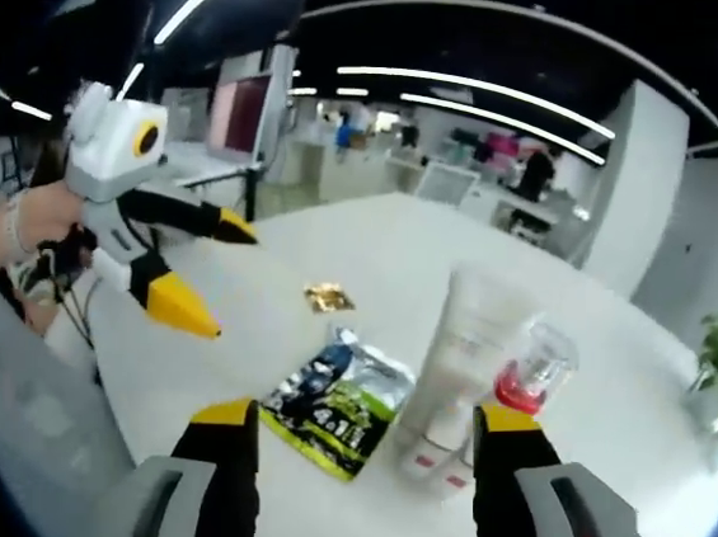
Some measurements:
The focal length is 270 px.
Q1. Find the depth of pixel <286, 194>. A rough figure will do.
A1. 335 centimeters

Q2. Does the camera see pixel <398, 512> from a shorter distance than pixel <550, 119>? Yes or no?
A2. yes

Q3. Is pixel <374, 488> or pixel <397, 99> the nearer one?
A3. pixel <374, 488>

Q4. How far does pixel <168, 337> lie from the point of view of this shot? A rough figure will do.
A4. 28 centimeters

